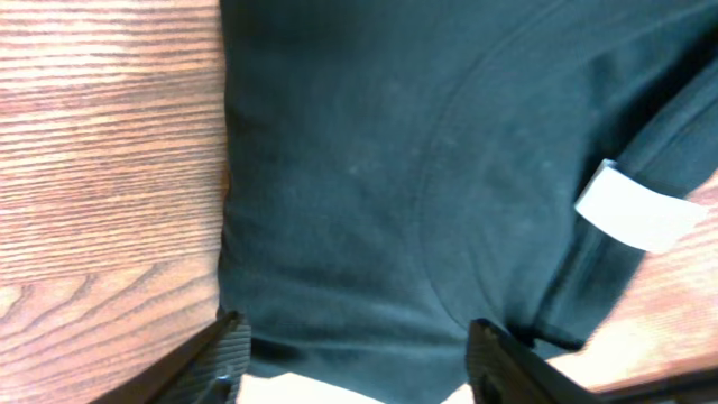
[request] Up or down in my own frame, to aim at the grey garment located at (430, 116)? Tell me briefly.
[reply] Nudge it up.
[request] What's the camera's distance to the grey garment located at (430, 116)? No need to be exact. Tell me briefly.
[reply] Somewhere near 165 millimetres.
[request] Left/right offset of the grey garment located at (430, 116) with respect to the end effector? No need to be exact. Tell me briefly.
[reply] It comes to 32 millimetres to the right.
[request] Distance from the jaw tips to the small white neck label located at (644, 218) along the approach axis? No need to be exact. Tell me briefly.
[reply] It's 105 millimetres.
[request] how far left or right do the fingers have to go to be in line with the small white neck label located at (644, 218)
No need to be exact. Tell me briefly.
[reply] 158 millimetres to the right, more or less.
